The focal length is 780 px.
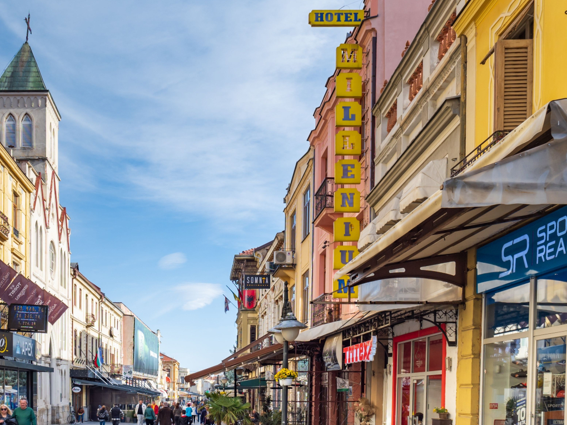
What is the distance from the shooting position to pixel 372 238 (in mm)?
14943

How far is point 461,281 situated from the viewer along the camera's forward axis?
1184 cm

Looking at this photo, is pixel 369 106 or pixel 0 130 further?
pixel 0 130

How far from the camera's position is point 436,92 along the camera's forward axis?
1449 centimetres

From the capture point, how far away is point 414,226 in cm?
833

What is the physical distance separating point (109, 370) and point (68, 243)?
20.9 m

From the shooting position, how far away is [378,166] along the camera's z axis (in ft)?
65.3

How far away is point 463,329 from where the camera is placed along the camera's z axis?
38.9 feet

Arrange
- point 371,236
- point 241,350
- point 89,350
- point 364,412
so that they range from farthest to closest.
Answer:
point 89,350
point 241,350
point 364,412
point 371,236

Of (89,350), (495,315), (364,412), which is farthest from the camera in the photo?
(89,350)

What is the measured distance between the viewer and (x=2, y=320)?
2816 cm

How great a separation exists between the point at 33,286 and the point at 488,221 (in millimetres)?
20843

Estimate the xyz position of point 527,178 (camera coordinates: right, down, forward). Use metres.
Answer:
(1.70, -0.24, 5.69)

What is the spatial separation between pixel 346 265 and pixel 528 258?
2548 mm

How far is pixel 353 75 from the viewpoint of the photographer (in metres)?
20.5

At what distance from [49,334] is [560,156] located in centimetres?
3893

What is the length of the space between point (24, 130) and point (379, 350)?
102 feet

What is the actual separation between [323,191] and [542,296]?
15.1 meters

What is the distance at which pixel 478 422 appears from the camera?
11421 millimetres

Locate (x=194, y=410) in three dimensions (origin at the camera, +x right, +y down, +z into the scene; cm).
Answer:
(-710, 1576, 6164)

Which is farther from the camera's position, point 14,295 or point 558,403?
point 14,295

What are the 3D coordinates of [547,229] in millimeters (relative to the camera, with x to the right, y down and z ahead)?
(2869, 181, 8938)

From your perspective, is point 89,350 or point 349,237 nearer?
point 349,237
